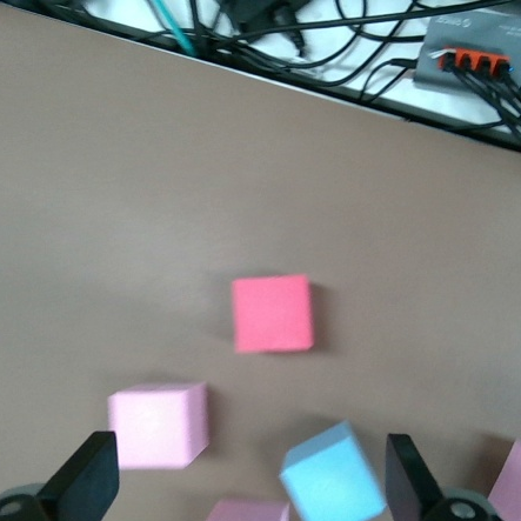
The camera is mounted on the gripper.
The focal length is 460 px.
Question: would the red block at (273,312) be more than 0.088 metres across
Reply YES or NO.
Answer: NO

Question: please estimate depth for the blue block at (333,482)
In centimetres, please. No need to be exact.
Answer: Around 35 centimetres.

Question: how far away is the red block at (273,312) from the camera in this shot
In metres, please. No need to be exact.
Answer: 0.37 metres.

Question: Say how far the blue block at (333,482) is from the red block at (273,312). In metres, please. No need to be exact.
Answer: Looks like 0.14 metres.

